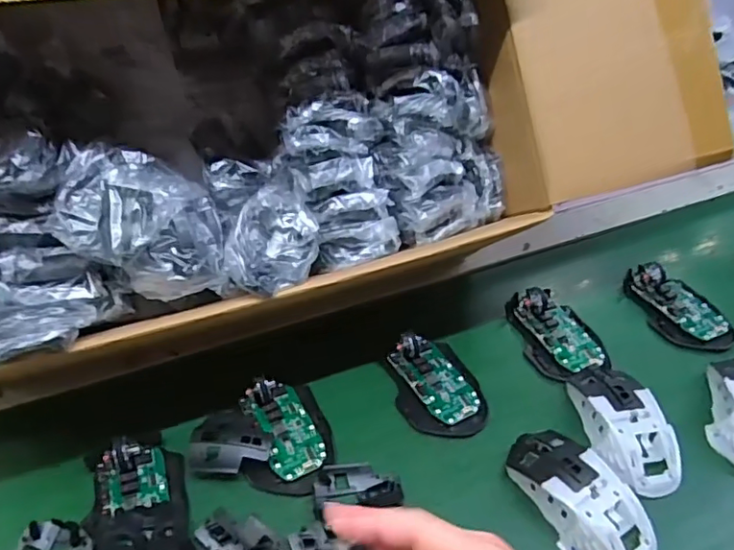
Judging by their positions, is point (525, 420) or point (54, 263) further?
point (525, 420)

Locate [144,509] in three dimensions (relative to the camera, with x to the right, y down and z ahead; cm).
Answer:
(-16.0, 16.9, 39.8)

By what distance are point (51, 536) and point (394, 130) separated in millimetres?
403

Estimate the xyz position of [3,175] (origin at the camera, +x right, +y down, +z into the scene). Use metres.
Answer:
(-0.229, -0.062, 0.359)

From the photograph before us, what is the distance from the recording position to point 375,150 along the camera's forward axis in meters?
0.477

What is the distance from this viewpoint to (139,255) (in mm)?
384

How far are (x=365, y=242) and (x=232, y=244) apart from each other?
0.373 feet

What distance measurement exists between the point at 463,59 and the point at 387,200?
148 mm

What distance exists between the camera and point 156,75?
468 millimetres

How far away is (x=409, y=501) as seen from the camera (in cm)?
41.5

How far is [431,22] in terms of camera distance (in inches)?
19.04

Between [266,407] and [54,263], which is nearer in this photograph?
[54,263]

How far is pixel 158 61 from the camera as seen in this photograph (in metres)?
0.467

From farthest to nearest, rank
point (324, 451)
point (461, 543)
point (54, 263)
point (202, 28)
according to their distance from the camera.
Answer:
1. point (202, 28)
2. point (324, 451)
3. point (54, 263)
4. point (461, 543)

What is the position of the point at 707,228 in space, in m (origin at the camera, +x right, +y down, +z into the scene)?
(0.623, -0.083, 1.032)

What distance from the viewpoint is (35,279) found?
15.31 inches

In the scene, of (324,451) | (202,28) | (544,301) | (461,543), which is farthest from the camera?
(544,301)

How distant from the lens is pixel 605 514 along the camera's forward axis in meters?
0.378

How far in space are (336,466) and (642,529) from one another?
22.2 centimetres

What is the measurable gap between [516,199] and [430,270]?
5.29 inches

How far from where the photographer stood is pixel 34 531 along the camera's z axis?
0.389m

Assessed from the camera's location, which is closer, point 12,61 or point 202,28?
point 12,61

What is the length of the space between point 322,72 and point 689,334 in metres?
0.413
